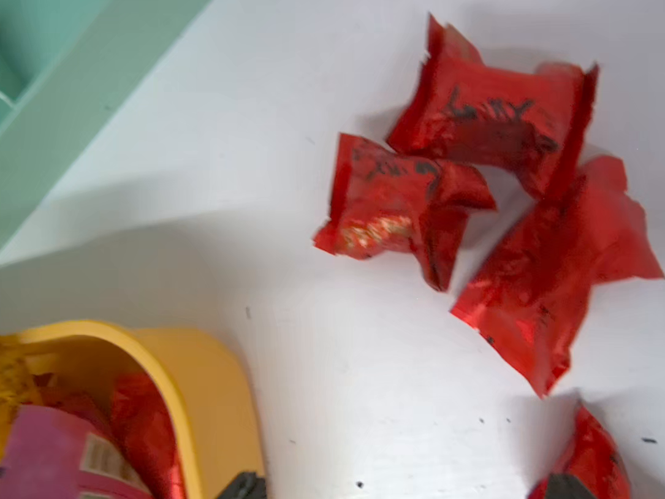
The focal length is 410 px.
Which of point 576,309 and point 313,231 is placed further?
point 313,231

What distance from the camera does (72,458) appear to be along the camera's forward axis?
168 mm

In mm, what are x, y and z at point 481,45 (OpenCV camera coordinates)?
(74, -94, 197)

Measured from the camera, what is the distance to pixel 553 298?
0.146 metres

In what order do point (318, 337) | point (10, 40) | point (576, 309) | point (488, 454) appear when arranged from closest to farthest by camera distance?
point (576, 309) < point (488, 454) < point (318, 337) < point (10, 40)

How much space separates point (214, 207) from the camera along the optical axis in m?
0.240

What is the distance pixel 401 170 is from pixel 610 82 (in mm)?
109

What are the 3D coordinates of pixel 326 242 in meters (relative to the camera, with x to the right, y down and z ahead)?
(-0.001, -0.003, 0.191)

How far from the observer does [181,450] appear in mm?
165

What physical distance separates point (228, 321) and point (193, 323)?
0.071 ft

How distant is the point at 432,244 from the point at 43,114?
0.209m

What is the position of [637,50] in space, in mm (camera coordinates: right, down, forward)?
(140, -85, 173)

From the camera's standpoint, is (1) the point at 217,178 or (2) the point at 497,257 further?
(1) the point at 217,178

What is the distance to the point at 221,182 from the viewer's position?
9.43 inches

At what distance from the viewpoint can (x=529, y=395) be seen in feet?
0.594

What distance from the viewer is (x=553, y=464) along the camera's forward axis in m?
0.176

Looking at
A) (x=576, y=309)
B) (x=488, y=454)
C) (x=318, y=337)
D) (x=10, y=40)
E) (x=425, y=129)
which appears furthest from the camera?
(x=10, y=40)

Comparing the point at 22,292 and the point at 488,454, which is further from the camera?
the point at 22,292

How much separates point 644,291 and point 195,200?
0.233 meters

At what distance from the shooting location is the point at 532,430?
0.591 ft

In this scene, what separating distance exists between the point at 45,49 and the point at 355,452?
260 millimetres

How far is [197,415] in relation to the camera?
175mm

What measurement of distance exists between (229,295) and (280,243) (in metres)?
0.040
